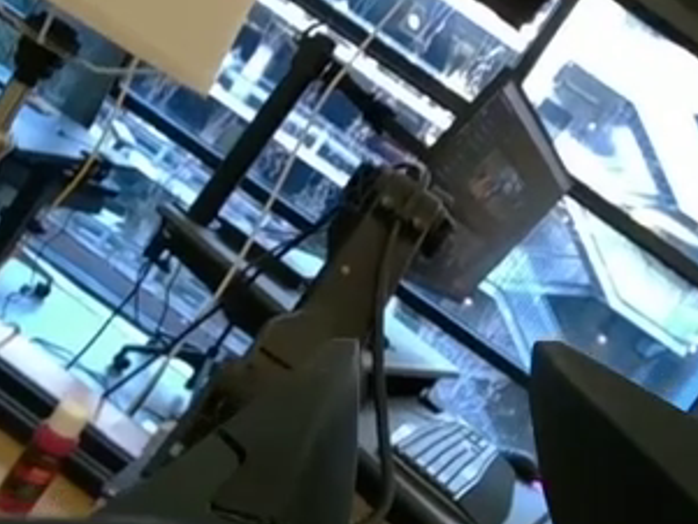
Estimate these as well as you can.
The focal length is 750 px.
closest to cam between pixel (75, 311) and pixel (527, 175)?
pixel (527, 175)

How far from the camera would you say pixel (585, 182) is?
342cm

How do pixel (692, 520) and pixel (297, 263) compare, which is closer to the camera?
pixel (692, 520)

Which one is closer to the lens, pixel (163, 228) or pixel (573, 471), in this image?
pixel (573, 471)

